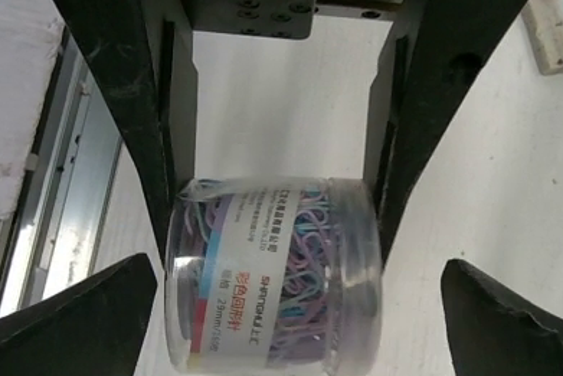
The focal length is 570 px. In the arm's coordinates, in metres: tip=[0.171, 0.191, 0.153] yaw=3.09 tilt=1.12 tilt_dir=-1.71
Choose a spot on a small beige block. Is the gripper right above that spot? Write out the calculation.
Small beige block: pixel (555, 26)
Spot straight below the gripper: (296, 273)
Offset right in the picture ~ 0.166 m
Offset up in the picture ~ 0.162 m
Picture right, in the arm's axes = (cos(yaw), sin(yaw)) = (cos(3.09), sin(3.09)) = (-0.999, 0.052)
Picture up, in the arm's axes = (-sin(yaw), cos(yaw)) = (-0.052, -0.999)
Move = offset right * picture right + offset up * picture up = 0.166 * (-0.999, 0.052) + 0.162 * (-0.052, -0.999) = (-0.174, -0.153) m
Target = tip + move = (0.171, 0.191) + (-0.174, -0.153) = (-0.003, 0.038) m
Distance to move = sqrt((-0.174)**2 + (-0.153)**2) = 0.232 m
Lined up (within 0.02 m)? 0.232 >= 0.02, so no
